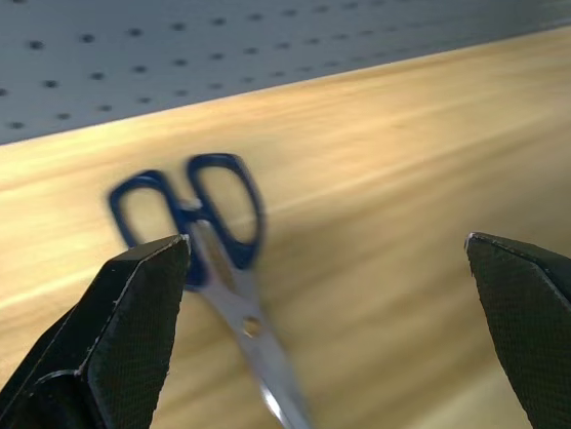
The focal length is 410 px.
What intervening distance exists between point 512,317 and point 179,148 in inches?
9.29

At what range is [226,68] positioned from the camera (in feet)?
0.987

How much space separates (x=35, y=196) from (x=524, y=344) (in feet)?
0.834

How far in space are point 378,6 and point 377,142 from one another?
116 mm

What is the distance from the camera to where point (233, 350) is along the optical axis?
0.685 feet

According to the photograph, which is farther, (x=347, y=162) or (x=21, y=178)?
(x=347, y=162)

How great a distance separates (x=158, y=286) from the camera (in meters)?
0.084

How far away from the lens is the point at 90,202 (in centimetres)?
24.2

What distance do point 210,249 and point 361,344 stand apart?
10.0cm

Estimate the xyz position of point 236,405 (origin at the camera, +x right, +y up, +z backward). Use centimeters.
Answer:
(-2.4, -9.3, -19.5)

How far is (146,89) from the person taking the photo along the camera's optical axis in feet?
0.927

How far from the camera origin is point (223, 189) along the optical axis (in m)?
0.263

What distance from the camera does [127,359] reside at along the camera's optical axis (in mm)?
68

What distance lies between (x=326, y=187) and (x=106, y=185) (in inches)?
5.62

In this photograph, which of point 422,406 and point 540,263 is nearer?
point 540,263

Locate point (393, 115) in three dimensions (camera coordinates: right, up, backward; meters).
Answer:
(0.089, 0.082, -0.331)

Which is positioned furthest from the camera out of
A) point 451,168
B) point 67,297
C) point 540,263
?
point 451,168

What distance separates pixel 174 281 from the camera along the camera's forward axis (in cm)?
9.4

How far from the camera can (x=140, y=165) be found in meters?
0.262

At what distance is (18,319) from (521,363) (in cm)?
21.8

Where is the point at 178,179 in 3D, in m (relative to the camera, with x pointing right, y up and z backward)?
(-0.069, 0.023, -0.262)

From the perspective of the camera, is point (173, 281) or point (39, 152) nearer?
point (173, 281)

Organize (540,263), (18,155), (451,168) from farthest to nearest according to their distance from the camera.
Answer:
(451,168), (18,155), (540,263)
